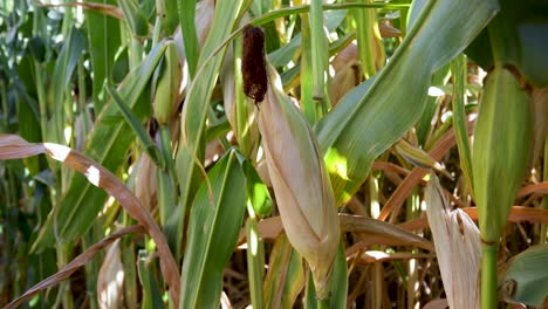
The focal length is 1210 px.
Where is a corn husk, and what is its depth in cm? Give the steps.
Pixel: (300, 184)
Opposite edges: (272, 74), (328, 296)
Apparent size = √((328 − 272)² + (296 − 74)²) = 229 px
True size ≈ 23.4 cm
Depth = focal length × true size ÷ apparent size = 1210 × 23.4 ÷ 229 = 123.6 cm
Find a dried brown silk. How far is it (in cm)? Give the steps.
Pixel: (254, 63)
Opposite edges: (252, 26), (255, 103)
Apparent size = √((255 − 252)² + (103 − 26)²) = 77 px
True size ≈ 7.6 cm
Depth = focal length × true size ÷ apparent size = 1210 × 7.6 ÷ 77 = 119.4 cm
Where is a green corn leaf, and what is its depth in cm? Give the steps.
Pixel: (101, 152)
Opposite edges: (42, 248), (159, 45)
Apparent size = √((159 − 42)² + (248 − 45)²) = 234 px
True size ≈ 35.7 cm
Depth = focal length × true size ÷ apparent size = 1210 × 35.7 ÷ 234 = 184.6 cm
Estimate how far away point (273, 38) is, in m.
1.831
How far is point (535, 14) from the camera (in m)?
1.157
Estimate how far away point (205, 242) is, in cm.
156.3
